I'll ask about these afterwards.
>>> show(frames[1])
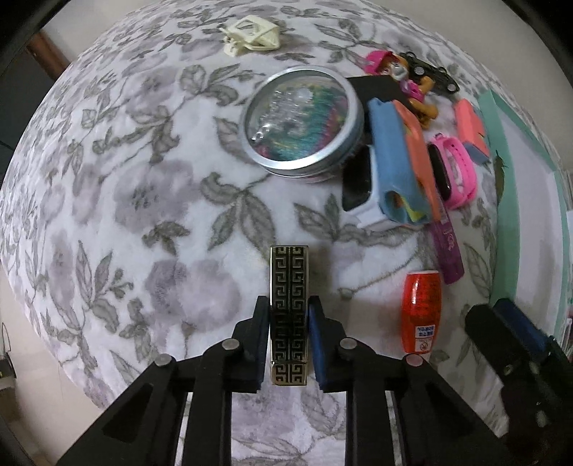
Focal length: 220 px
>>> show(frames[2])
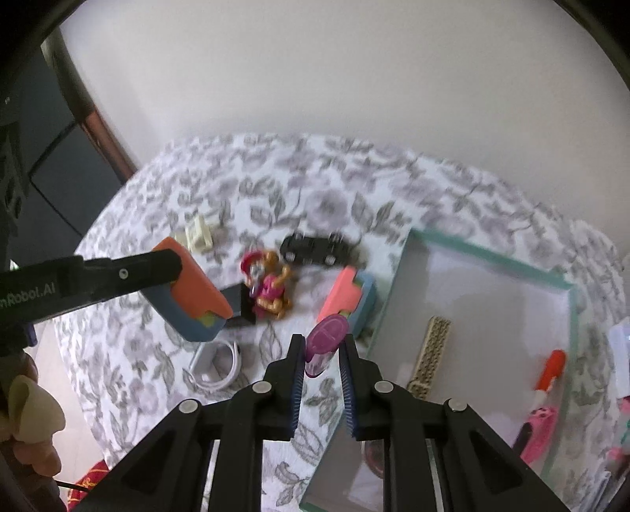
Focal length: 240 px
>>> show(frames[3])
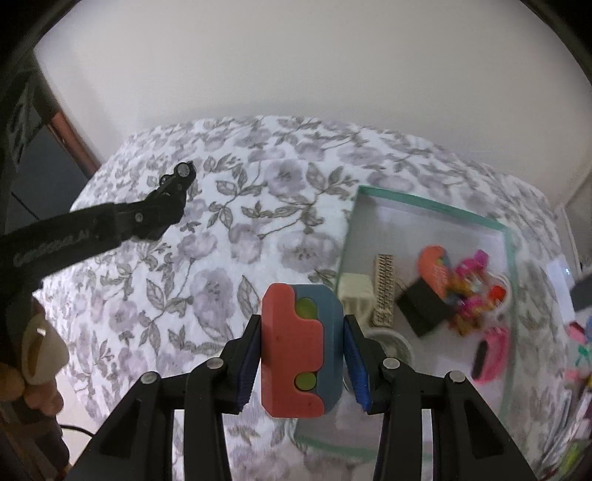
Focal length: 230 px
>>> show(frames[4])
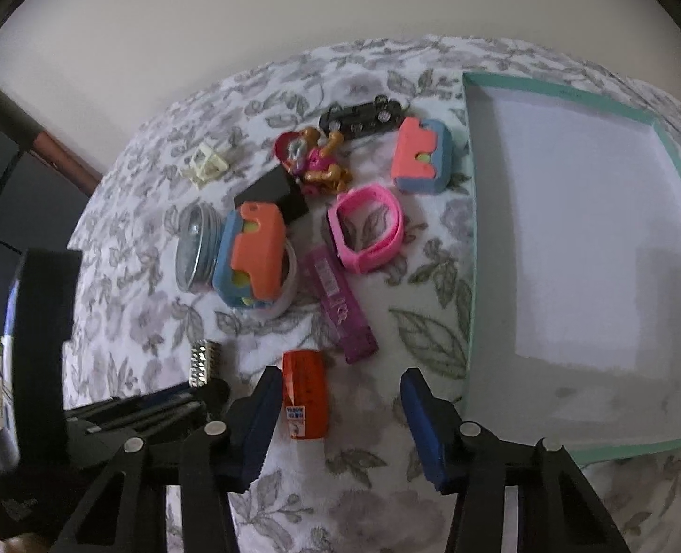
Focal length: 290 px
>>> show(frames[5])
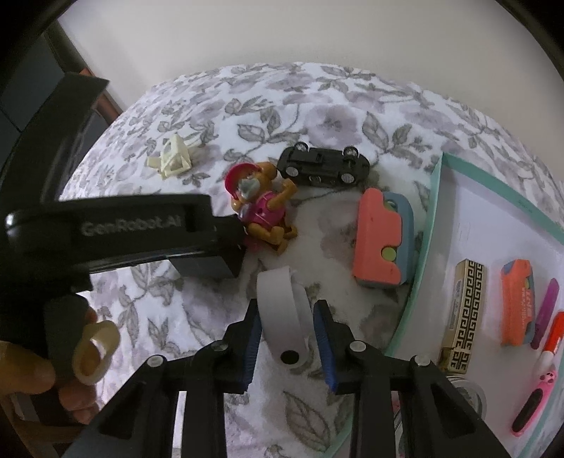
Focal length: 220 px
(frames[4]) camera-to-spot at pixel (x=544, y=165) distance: 17.0 centimeters
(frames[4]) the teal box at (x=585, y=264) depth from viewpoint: 13.6 centimeters
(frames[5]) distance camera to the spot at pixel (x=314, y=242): 16.2 centimeters
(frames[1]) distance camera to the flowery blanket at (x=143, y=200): 13.1 centimeters
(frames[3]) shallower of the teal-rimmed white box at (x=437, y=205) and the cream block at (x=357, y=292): the cream block
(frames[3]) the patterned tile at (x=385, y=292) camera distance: 21.9 centimeters
